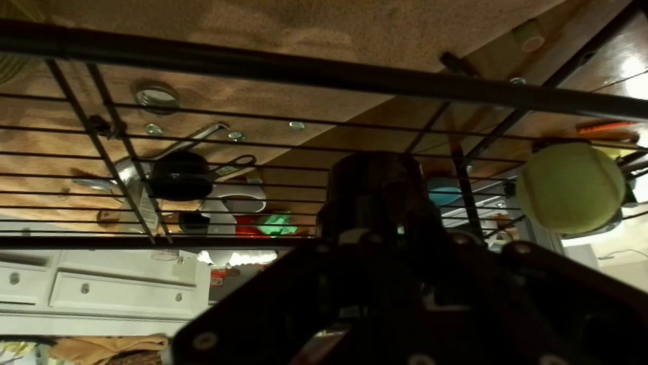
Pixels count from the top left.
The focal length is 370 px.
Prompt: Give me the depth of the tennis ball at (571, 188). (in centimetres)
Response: 24.4 cm.

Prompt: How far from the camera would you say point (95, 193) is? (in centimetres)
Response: 58.1 cm.

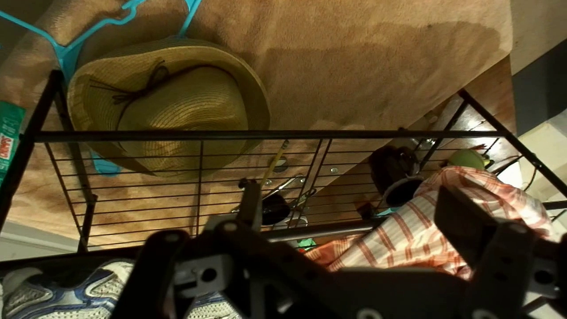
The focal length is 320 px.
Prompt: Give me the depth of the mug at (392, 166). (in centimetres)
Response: 54.4 cm.

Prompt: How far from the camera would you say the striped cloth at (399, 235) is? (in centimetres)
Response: 40.2 cm.

